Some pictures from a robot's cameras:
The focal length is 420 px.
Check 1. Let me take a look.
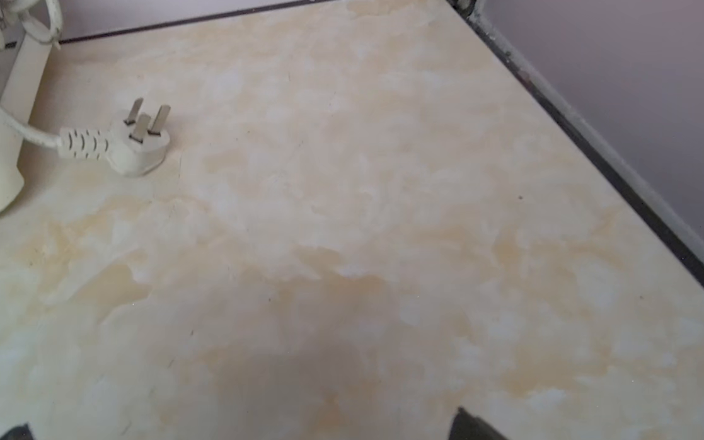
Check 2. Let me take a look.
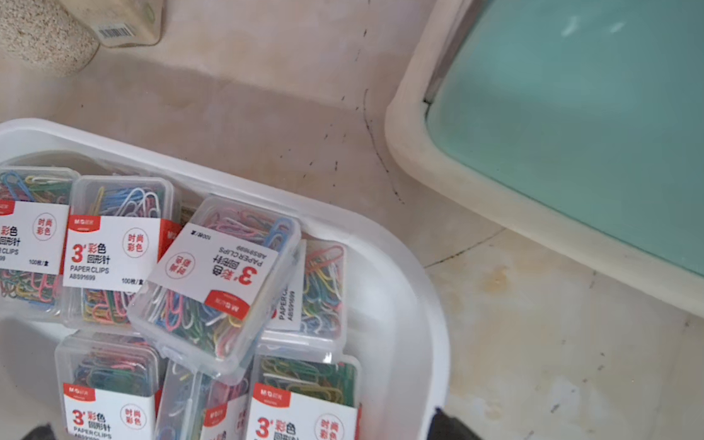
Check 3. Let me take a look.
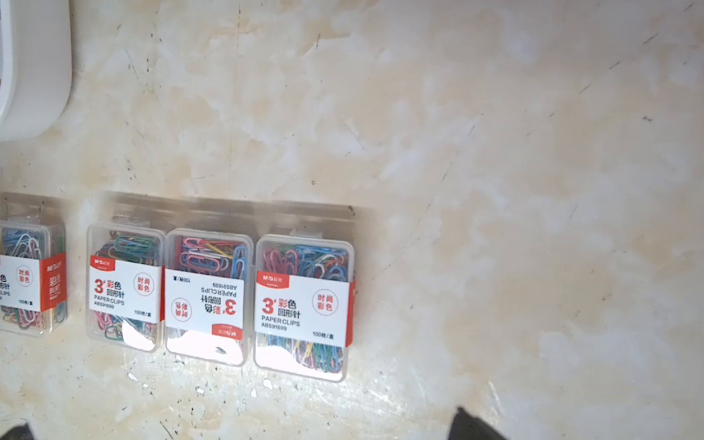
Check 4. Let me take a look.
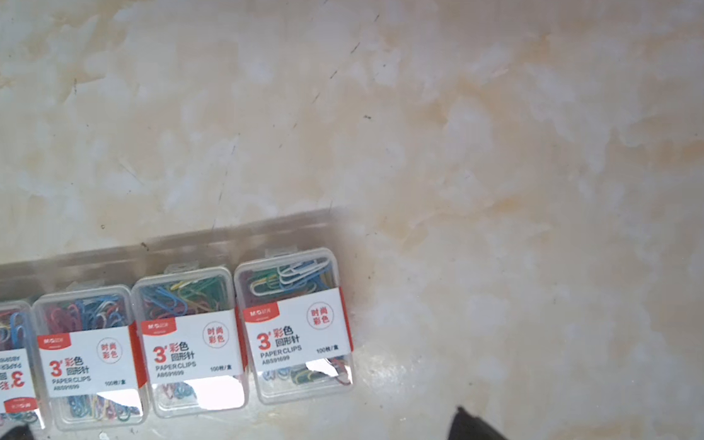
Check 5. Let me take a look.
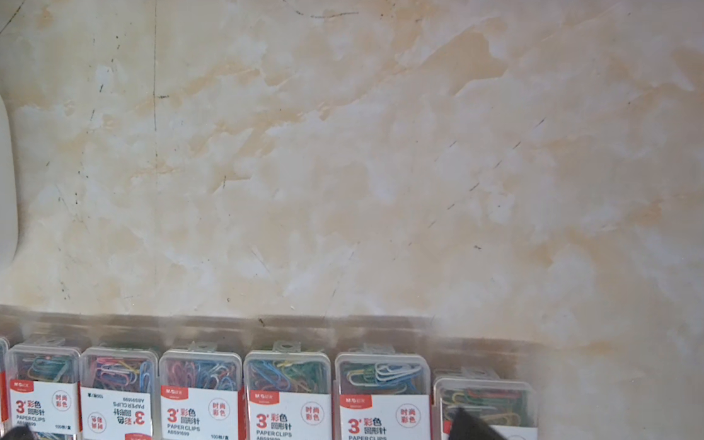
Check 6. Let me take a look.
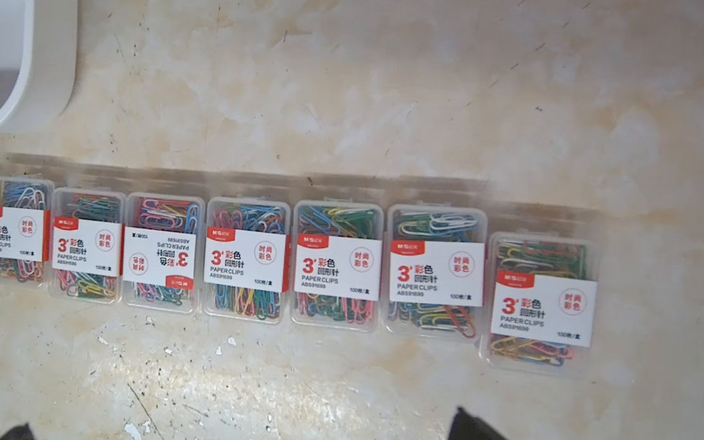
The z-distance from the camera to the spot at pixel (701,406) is 29.4 cm.
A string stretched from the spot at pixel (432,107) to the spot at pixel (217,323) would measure 18.8 cm.
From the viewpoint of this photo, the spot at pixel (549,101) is 27.8 cm away.
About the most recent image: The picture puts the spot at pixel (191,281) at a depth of 24.7 cm.
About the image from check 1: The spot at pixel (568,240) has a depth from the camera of 27.2 cm.
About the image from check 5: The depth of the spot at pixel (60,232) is 25.0 cm.
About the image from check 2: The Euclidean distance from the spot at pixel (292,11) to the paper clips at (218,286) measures 17.0 cm.
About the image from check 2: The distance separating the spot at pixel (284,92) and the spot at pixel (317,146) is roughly 3.7 cm.
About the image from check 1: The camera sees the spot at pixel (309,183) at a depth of 27.1 cm.
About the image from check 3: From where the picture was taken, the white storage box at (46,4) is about 19.8 cm away.
